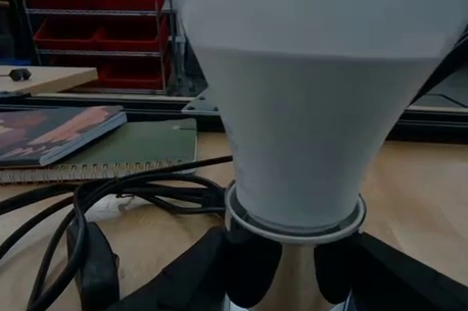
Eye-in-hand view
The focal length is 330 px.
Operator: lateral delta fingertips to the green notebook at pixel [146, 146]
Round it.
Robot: About 11 centimetres left.
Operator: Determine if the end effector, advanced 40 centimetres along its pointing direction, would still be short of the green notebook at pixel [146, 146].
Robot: no
